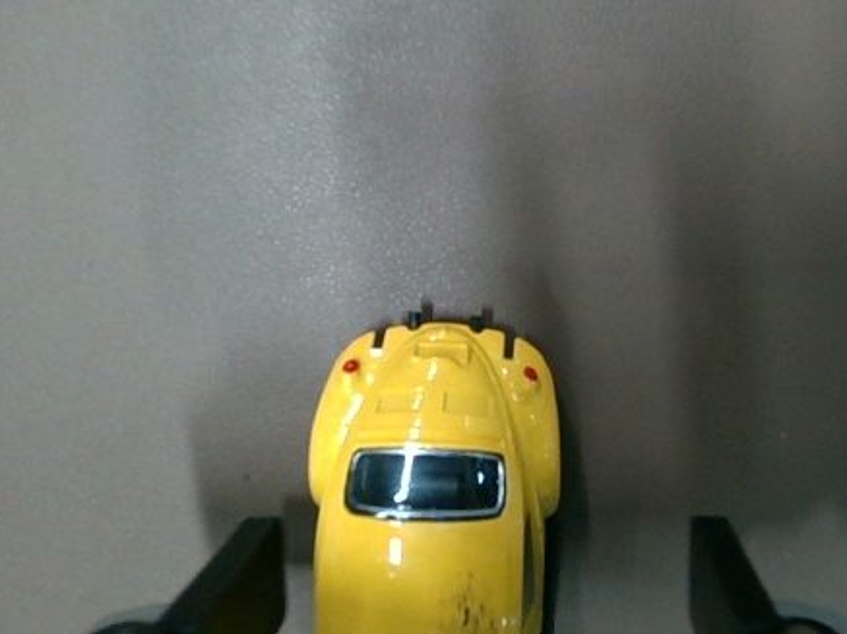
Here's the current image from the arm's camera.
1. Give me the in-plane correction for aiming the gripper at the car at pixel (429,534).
Left by 0.6 centimeters; up by 2.3 centimeters
